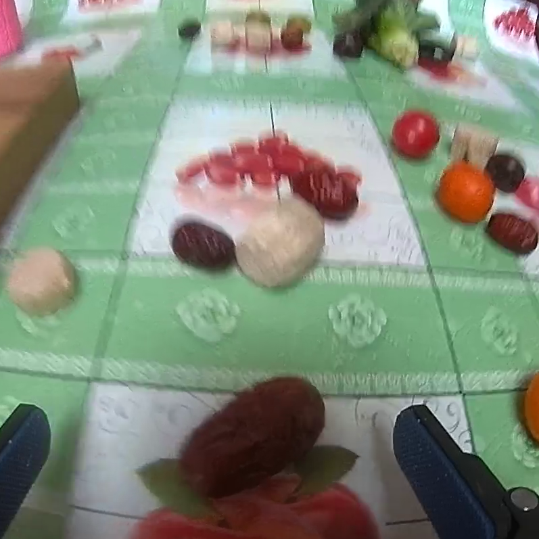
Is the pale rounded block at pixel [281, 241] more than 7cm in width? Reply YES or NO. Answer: NO.
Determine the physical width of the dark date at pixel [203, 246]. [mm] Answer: 18mm.
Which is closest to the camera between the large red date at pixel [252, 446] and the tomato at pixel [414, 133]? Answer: The large red date.
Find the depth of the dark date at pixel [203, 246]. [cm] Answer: 16.0cm.
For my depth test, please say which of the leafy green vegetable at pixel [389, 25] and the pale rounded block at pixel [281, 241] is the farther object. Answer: The leafy green vegetable.
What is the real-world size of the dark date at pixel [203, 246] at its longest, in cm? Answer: 2.8cm.
